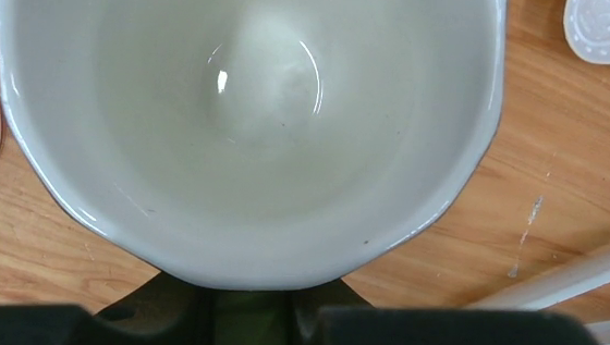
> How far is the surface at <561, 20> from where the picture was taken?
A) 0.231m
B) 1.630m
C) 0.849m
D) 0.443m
A) 0.231m
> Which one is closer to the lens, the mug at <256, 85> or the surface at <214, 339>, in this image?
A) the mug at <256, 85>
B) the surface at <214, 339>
B) the surface at <214, 339>
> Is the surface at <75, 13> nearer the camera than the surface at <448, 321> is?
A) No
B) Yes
A) No
